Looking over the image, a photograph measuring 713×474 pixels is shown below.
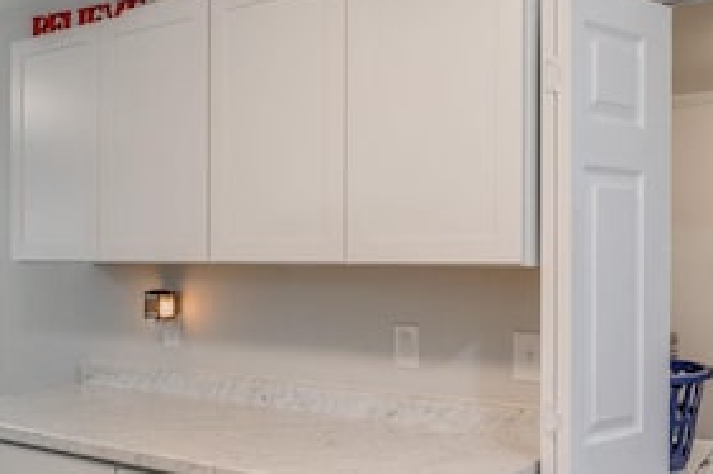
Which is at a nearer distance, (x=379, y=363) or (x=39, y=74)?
(x=379, y=363)

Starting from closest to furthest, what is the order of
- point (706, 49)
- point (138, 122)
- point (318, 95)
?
point (318, 95) → point (138, 122) → point (706, 49)

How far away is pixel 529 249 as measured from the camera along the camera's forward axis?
6.04 ft

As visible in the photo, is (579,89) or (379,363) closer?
(579,89)

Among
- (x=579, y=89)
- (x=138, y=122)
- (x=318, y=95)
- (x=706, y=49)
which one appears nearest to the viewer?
(x=579, y=89)

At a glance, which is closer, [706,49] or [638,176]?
[638,176]

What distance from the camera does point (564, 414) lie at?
1.74m

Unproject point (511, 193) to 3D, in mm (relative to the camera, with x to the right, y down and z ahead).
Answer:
(347, -94, 1833)

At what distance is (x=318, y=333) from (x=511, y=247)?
94cm

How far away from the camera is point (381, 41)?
2.05 m

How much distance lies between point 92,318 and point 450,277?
161 centimetres

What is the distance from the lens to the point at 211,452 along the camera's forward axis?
77.3 inches

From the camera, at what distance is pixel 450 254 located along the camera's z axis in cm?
193

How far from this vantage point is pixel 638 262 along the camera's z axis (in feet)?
6.35

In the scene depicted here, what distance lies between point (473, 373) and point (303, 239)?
1.98ft

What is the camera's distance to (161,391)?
2.93m

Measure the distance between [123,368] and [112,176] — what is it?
817 mm

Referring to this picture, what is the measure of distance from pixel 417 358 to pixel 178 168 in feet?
3.01

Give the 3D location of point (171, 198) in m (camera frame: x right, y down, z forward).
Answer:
(-0.57, -0.11, 2.50)

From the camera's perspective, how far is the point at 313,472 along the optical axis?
1.76 metres

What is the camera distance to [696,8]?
2.66 m

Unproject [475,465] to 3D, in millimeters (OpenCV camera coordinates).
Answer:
(270, 518, 1811)

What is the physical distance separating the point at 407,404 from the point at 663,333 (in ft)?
2.45
